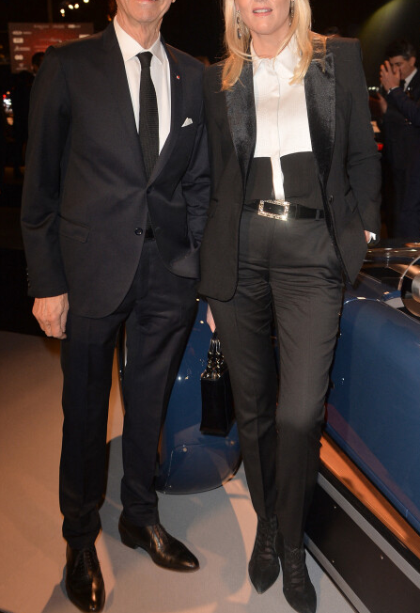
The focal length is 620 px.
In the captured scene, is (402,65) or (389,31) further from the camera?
(389,31)

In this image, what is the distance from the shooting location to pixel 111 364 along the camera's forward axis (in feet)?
6.21

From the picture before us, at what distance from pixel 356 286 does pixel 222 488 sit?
1061mm

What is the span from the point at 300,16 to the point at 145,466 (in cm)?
144

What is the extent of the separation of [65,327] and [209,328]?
22.9 inches

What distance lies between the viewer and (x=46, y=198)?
1.72m

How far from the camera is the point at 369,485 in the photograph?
1.95 m

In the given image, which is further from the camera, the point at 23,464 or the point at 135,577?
the point at 23,464

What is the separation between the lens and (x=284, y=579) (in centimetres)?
190

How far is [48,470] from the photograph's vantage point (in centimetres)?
262

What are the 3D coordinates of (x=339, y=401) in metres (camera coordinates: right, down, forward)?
(0.41, 0.30, 1.95)

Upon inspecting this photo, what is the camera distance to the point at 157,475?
90.2 inches

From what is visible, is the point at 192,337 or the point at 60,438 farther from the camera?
the point at 60,438

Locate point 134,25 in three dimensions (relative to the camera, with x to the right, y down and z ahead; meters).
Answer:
(-0.21, -0.79, 1.71)

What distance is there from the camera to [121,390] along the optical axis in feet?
7.68

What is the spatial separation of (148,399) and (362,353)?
0.68 m

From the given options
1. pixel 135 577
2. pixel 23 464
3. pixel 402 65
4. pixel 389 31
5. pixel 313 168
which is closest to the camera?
pixel 313 168

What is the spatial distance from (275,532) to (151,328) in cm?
74

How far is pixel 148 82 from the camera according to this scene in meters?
1.72

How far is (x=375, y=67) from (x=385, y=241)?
8.80 m

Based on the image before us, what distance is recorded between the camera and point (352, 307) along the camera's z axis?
1880mm

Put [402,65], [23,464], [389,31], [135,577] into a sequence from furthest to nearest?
[389,31]
[402,65]
[23,464]
[135,577]

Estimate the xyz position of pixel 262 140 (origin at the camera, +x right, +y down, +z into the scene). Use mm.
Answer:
(145, -457, 1687)
